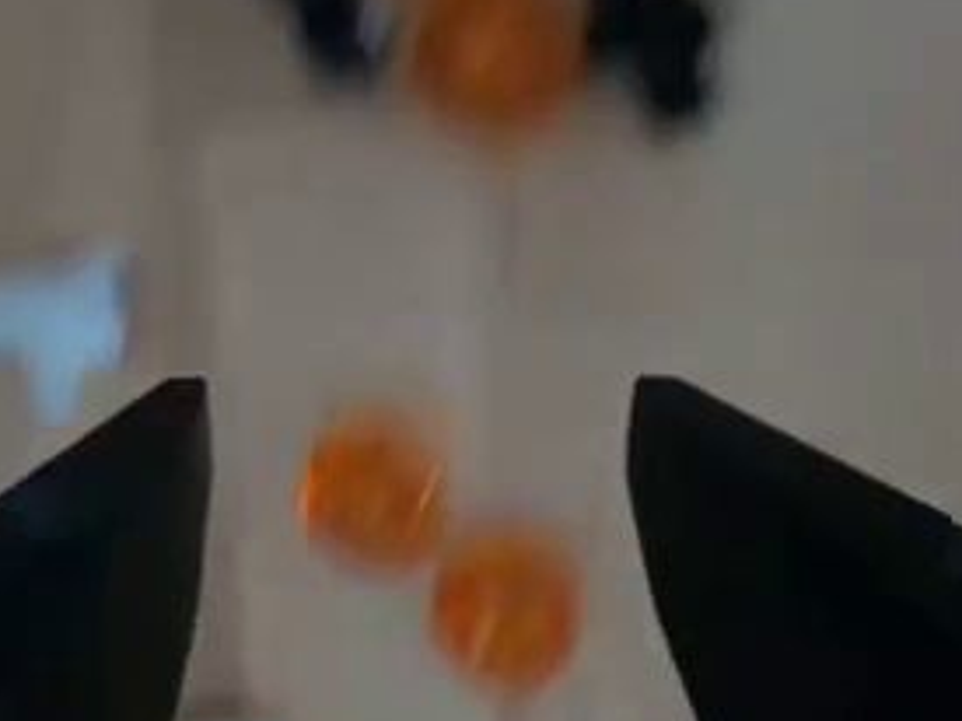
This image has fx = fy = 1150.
- If the orange rounded decoration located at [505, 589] drifted to the left in the image, would it gain clearance from the white ghost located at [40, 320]?
1. no
2. yes
- 1
- Does a push to the left in the image carry the white ghost away from or toward the orange rounded decoration?
1. away from
2. toward
- 1
- Measuring distance in pixels from the image's bottom edge, which of the white ghost or the orange rounded decoration is farther?
1. the orange rounded decoration
2. the white ghost
- 2
- If the screen darkens row by row starting at the bottom, which of the orange rounded decoration or the white ghost goes dark first?
1. the white ghost
2. the orange rounded decoration
- 2
